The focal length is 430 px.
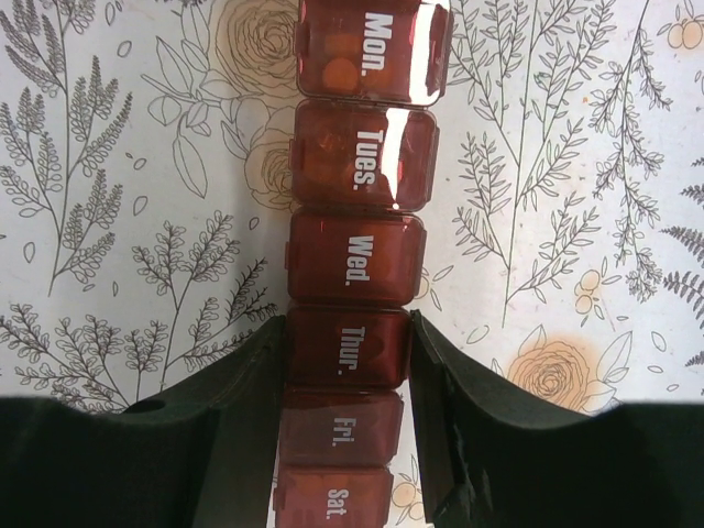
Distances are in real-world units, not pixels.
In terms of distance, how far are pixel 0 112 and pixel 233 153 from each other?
0.068 meters

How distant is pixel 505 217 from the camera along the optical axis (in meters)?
0.168

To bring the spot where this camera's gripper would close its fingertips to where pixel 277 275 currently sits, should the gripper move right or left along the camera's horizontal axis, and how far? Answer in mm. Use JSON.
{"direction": "left", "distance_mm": 25}

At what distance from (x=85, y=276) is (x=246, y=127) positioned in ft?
0.237

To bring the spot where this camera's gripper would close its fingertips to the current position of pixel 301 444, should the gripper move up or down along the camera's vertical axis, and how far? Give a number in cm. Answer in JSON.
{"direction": "down", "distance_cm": 3.7}

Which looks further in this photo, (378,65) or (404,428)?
(404,428)

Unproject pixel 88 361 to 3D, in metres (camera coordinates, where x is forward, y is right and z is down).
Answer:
(0.145, -0.089, 0.031)

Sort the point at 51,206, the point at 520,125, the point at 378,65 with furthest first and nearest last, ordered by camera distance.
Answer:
the point at 520,125 > the point at 51,206 > the point at 378,65

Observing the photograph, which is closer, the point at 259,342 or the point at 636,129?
the point at 259,342

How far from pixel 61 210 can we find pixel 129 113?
0.038 metres

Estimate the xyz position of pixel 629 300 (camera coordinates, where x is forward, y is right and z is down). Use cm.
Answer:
(18.7, 12.1, 1.4)

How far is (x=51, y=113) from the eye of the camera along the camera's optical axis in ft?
0.428

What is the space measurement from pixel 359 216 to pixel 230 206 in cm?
4.9

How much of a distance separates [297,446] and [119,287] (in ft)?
0.258

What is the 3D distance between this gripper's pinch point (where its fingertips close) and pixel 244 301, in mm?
38

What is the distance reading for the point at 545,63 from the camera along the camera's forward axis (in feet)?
0.525

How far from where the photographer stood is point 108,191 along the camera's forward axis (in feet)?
0.451

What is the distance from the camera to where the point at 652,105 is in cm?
17.2

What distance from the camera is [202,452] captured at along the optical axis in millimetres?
63

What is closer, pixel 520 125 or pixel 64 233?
pixel 64 233

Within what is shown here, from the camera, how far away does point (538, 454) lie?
0.048m

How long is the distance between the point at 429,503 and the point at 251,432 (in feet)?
0.155

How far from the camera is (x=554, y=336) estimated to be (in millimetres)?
182

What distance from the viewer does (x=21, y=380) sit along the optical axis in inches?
5.59

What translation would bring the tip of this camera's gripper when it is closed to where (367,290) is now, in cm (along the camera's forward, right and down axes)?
(-2.0, 0.6, -1.3)

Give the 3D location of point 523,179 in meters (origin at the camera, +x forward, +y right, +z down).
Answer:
(0.166, 0.066, -0.034)

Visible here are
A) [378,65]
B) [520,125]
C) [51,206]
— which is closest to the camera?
[378,65]
